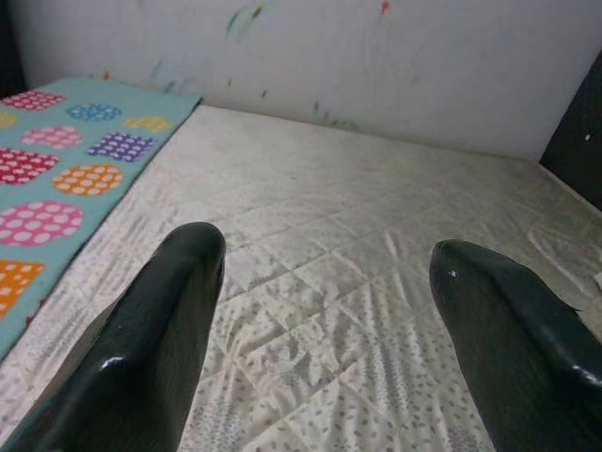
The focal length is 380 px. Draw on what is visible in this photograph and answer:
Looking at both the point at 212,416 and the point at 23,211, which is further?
the point at 23,211

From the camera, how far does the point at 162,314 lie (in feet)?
0.21

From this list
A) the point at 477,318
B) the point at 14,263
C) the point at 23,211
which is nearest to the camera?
the point at 477,318

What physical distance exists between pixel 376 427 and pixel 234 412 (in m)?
0.17

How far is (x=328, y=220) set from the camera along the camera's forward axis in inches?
32.25

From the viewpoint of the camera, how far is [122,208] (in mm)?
720

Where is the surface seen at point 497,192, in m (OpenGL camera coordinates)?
(0.555, 0.093, -1.123)

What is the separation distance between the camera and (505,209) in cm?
103.6

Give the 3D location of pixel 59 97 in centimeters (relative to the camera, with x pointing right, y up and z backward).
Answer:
(-68.2, 35.2, -106.6)

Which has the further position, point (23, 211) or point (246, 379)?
point (23, 211)

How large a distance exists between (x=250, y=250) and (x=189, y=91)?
0.82 meters

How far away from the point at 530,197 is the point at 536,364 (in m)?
1.24

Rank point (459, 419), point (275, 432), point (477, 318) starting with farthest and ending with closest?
point (459, 419) → point (275, 432) → point (477, 318)

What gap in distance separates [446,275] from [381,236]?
0.72 m

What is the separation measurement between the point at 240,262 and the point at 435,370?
0.34 metres

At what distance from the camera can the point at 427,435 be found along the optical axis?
45.7cm

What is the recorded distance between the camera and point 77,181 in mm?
762

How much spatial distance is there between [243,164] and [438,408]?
2.266ft

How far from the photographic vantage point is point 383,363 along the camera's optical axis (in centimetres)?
53.3

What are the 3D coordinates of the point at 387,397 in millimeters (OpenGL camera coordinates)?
(103, -219, -489)

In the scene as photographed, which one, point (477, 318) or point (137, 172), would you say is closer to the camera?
point (477, 318)

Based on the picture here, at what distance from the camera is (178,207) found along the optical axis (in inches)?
29.78

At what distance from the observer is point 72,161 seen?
0.82 m
